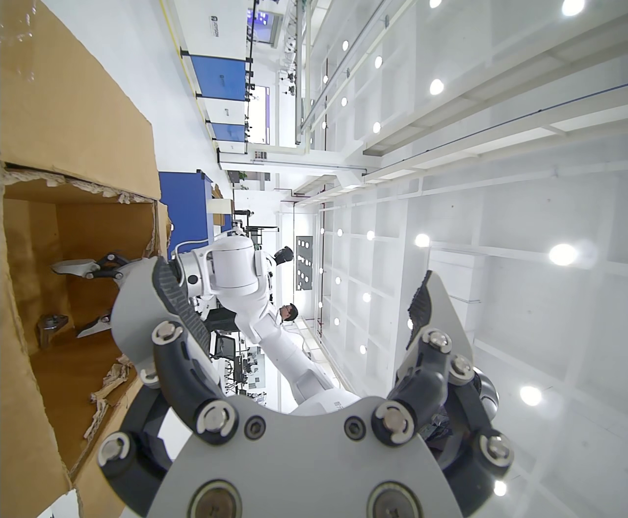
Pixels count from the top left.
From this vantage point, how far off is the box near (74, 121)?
Depth: 182mm.
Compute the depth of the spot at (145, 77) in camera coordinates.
The camera is 2202mm from the spot at (145, 77).
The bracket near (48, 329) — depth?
Maybe 323mm.
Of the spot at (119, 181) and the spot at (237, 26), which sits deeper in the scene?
The spot at (237, 26), it's more distant.
